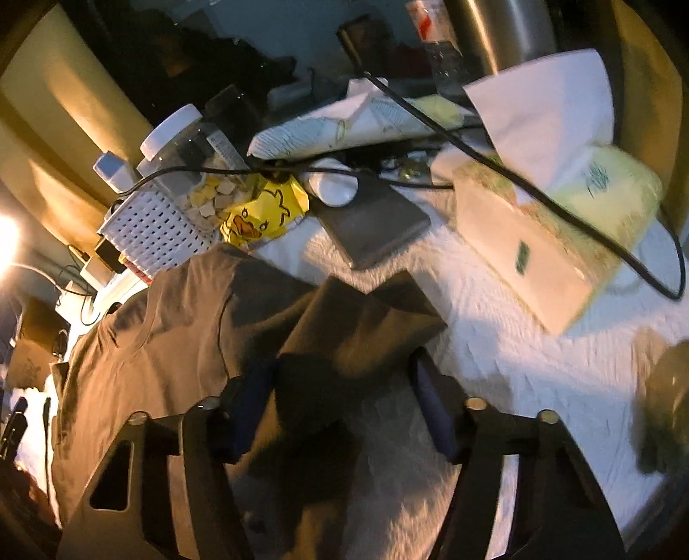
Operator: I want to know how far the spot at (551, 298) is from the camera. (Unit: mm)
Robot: about 87 mm
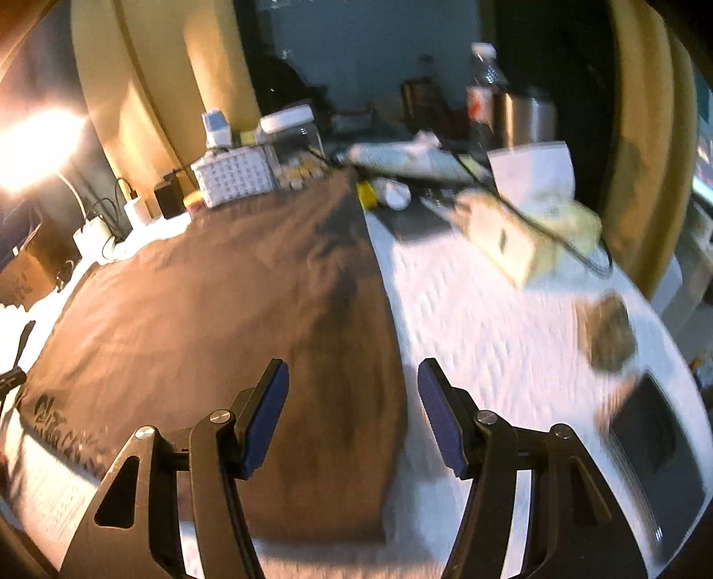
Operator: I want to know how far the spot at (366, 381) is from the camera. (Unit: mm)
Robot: about 162 mm
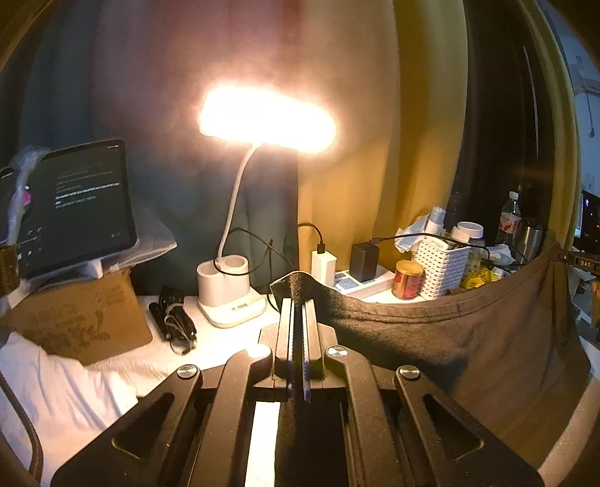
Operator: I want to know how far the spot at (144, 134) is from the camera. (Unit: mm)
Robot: about 238 mm
